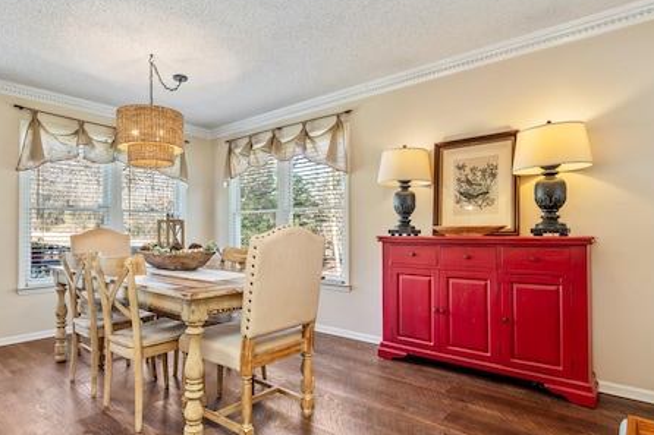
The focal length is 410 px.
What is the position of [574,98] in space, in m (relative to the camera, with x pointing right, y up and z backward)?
(1.70, 0.82, -3.17)

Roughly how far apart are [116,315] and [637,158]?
3.63 m

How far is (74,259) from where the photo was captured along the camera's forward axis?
2.59 metres

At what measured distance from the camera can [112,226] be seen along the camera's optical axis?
171 inches

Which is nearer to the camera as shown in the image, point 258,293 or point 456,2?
point 258,293

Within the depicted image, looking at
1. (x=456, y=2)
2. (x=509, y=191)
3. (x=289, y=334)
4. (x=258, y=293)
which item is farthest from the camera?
(x=509, y=191)

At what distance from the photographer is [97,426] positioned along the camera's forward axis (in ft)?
6.65

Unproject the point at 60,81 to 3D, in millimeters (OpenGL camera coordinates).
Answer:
(-2516, 1280, -3616)

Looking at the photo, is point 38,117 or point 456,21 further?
point 38,117

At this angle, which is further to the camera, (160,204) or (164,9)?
(160,204)

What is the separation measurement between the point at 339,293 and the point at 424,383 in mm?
1438

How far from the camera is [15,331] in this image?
350 cm

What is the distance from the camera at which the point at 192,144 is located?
5270mm

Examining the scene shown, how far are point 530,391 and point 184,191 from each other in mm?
4229

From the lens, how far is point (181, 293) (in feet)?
6.11

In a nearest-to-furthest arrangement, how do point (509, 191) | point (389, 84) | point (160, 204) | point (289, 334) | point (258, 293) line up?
point (258, 293) < point (289, 334) < point (509, 191) < point (389, 84) < point (160, 204)

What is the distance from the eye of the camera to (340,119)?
4222mm

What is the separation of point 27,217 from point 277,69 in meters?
2.83

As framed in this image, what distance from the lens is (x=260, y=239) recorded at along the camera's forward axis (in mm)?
1916

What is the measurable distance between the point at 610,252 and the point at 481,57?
1733 millimetres

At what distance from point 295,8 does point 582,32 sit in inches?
78.8

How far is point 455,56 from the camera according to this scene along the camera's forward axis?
11.8 feet

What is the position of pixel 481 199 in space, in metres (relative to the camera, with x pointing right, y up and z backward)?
(1.20, 0.12, -3.44)
